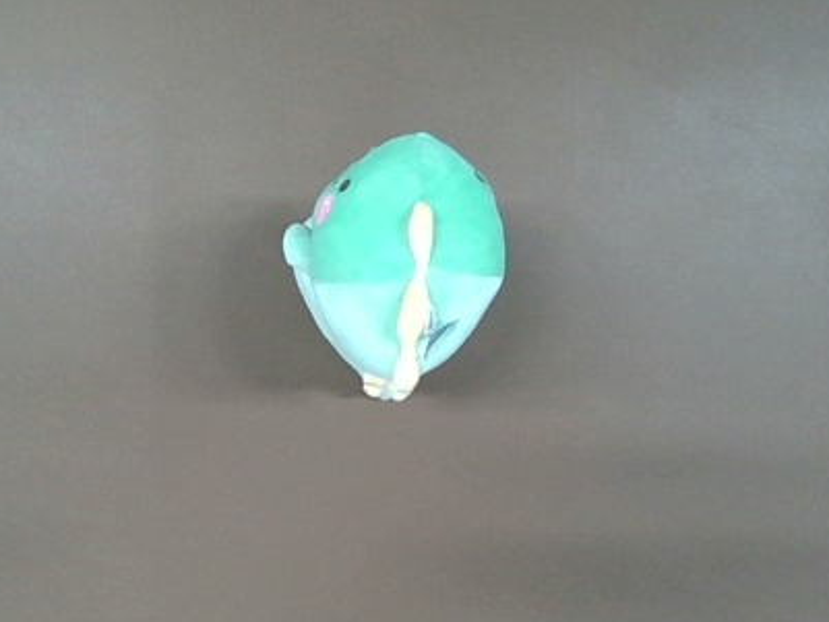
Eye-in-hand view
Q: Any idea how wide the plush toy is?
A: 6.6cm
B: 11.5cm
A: B: 11.5cm
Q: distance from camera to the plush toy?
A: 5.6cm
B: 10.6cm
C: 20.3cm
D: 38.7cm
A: D: 38.7cm
